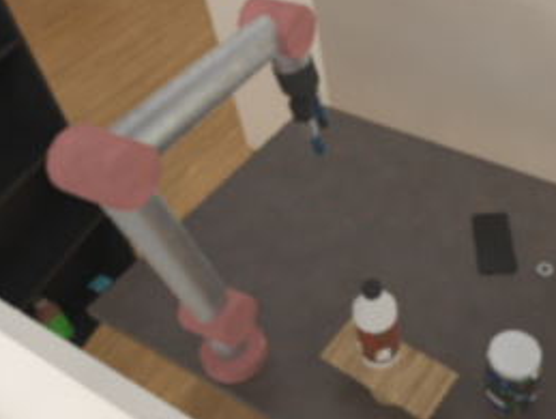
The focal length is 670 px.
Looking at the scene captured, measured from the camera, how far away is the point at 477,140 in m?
1.553

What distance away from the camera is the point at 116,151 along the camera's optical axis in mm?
793

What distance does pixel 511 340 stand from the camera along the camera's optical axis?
100.7 centimetres

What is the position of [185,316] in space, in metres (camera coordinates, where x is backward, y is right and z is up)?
(-1.127, -0.140, -0.171)

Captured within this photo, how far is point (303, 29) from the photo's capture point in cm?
105.6

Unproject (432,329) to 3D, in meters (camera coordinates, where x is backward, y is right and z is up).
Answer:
(-1.187, 0.279, -0.218)

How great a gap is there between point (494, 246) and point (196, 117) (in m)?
0.674

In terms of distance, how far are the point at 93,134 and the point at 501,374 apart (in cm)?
66.2

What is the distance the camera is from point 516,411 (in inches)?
40.85

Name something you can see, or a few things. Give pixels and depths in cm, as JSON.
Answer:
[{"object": "phone", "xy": [494, 243], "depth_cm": 128.0}, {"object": "jar", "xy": [511, 372], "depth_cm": 97.1}]

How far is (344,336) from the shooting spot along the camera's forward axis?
1129mm

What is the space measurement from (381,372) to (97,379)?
0.623 metres

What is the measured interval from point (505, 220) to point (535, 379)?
415 mm

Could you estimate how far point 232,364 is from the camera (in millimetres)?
1186

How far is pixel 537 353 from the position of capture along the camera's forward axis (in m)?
0.982
